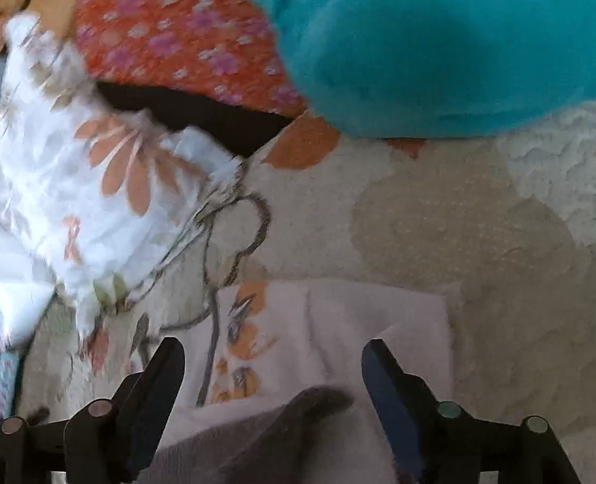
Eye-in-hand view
sensor-to-point at 187,61 distance: 12 inches.
distance from camera to the point at 381,381: 4 inches.
the point at 298,102 observed depth: 15 inches.
the point at 422,304 or the point at 327,335 in front: The point at 422,304.
